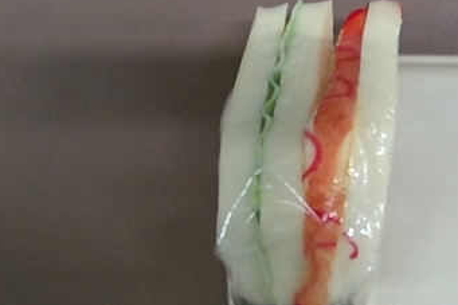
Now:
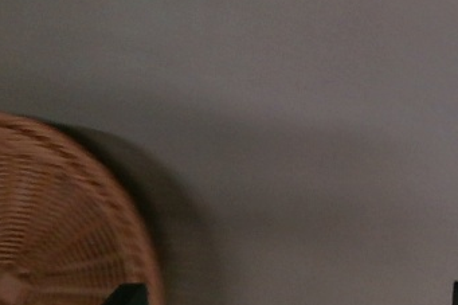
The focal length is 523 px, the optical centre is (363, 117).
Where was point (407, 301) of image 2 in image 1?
[70, 231]
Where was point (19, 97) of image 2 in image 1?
out of view
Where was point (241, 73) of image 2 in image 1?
out of view
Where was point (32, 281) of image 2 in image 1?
out of view
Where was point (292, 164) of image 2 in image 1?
out of view
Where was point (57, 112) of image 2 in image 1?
out of view
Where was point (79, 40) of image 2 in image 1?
out of view
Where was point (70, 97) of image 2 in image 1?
out of view
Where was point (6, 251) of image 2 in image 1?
out of view
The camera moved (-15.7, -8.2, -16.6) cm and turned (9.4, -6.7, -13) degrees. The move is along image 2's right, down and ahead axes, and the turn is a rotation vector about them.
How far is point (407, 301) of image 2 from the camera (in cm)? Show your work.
In image 1: (70, 231)
Lens distortion: small
Without the rotation = (70, 231) rotated by (-9.4, 6.7, 13) degrees = (109, 252)
Shift in x = 109 - 407 = -298 px
Pixels from centre = 109 - 363 = -254 px
Depth = (focal length · move right - pixels from centre · move ahead) / shift = (523 · (-15.7) - (-254) · (-16.6)) / (-298) = (-8211.1 - 4216.4) / (-298) = -12427.5 / (-298) = 41.7 cm
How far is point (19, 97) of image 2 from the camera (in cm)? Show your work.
In image 1: out of view, so can't triangulate
Estimated depth ≈ 44.1 cm
